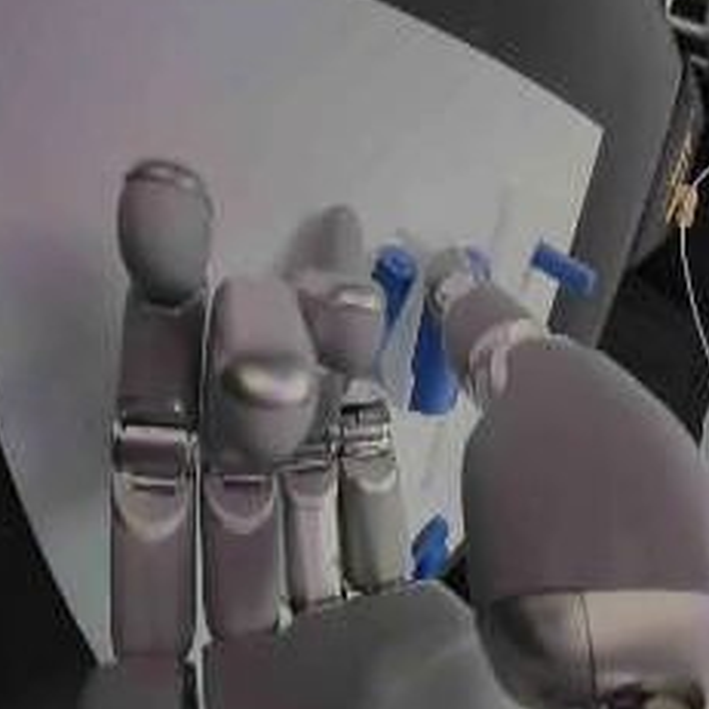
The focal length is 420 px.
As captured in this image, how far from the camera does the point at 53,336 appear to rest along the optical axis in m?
0.087

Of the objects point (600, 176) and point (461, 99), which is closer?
point (461, 99)

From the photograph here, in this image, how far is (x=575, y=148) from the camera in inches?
9.36

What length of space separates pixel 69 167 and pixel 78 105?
11mm

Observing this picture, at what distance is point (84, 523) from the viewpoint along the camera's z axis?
11.1 centimetres

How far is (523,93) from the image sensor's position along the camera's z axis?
17.1cm

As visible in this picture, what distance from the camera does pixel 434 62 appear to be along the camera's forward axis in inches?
5.08

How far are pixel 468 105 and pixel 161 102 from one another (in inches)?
4.60

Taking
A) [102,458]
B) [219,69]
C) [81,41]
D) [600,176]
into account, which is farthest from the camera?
[600,176]

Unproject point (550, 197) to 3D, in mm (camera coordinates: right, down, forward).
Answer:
(124, -81, 235)

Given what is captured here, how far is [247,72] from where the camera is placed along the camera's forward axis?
0.093m

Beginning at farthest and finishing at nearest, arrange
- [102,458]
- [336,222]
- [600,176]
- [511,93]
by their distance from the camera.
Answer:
[600,176] → [511,93] → [336,222] → [102,458]

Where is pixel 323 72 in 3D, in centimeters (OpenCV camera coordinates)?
(-1.0, -6.3, 10.6)

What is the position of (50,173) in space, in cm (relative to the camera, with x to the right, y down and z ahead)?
(-6.6, -3.0, 7.3)

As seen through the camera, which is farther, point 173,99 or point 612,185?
point 612,185

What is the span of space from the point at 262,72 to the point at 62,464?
10.1cm

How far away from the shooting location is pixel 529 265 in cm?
24.5

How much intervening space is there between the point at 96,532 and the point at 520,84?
0.224m

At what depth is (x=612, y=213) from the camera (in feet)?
1.296

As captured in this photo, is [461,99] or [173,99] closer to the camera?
[173,99]

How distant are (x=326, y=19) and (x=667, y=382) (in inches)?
96.71

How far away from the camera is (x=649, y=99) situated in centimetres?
35.2

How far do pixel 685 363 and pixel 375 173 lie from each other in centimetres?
262.7
